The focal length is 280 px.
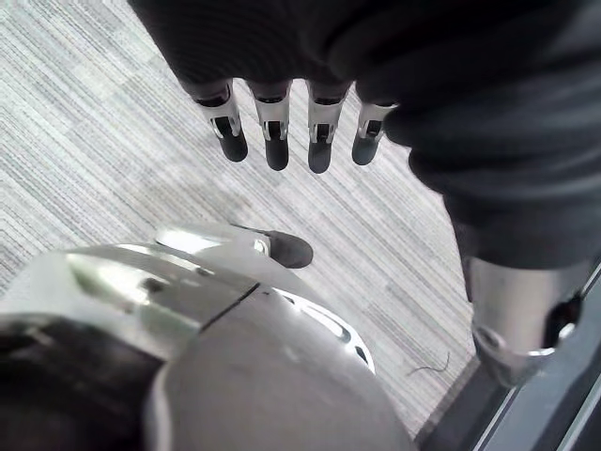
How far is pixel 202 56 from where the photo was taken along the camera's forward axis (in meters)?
0.084

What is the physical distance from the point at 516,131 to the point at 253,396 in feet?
0.303

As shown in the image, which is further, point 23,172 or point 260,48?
point 23,172

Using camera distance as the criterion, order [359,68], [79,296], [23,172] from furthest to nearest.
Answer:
1. [23,172]
2. [79,296]
3. [359,68]

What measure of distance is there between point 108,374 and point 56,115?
64.2 cm

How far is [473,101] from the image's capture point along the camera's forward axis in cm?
5.3

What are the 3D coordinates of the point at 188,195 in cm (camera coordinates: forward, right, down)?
(54.8, -23.2, -7.2)

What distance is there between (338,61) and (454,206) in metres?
0.046

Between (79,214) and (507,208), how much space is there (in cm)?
64.0

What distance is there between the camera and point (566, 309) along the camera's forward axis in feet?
0.255

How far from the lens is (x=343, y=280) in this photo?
0.595 m

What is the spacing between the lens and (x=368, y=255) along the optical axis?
1.995 feet

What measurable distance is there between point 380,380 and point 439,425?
0.160 m

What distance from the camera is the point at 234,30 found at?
0.071 m

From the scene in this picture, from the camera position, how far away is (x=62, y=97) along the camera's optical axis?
20.27 inches

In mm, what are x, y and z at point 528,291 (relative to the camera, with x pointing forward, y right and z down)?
(76, 58, 16)

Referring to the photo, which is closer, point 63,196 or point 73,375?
point 73,375

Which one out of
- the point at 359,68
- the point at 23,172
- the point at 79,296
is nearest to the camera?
the point at 359,68

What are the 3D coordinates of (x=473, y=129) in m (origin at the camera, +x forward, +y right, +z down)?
(0.056, 0.032, -0.020)

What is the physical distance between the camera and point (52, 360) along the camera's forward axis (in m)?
0.078

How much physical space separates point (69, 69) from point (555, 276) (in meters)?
0.740

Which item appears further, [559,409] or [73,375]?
[559,409]

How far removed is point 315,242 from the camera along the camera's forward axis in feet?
1.935
